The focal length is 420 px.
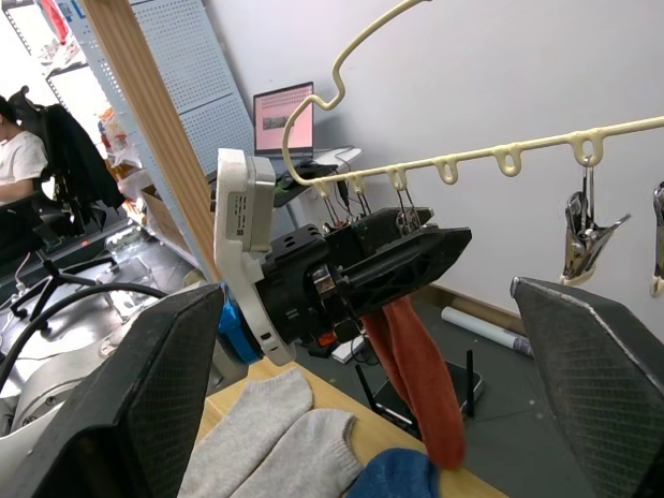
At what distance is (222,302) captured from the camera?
0.351ft

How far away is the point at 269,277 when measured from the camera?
0.231m

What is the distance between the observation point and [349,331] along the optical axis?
0.240m

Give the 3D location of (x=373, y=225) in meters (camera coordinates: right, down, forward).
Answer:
(0.026, -0.014, 0.263)

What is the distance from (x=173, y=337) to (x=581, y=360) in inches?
2.96

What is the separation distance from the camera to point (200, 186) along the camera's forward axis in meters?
0.551

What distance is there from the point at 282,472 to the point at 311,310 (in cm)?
22.3

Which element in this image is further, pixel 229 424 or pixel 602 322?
pixel 229 424

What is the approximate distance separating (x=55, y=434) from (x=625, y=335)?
0.292ft

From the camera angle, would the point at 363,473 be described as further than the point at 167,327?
Yes

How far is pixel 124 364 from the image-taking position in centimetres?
6.7

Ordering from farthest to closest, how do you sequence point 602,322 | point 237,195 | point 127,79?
1. point 127,79
2. point 237,195
3. point 602,322

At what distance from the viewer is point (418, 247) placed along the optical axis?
227 millimetres

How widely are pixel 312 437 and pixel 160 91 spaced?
42.9 centimetres

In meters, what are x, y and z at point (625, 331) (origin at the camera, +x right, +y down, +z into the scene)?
(0.050, 0.014, 0.070)

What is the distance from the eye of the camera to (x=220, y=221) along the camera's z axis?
8.18 inches

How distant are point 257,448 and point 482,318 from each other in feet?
3.534

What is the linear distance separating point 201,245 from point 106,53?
9.92 inches

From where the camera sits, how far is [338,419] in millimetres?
407

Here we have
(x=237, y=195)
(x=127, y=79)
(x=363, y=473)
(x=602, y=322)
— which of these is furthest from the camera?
(x=127, y=79)

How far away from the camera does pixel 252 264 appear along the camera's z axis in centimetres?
22.3

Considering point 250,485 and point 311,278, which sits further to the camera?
point 250,485

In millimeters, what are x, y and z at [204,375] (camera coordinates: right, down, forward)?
(-28, 28, 91)
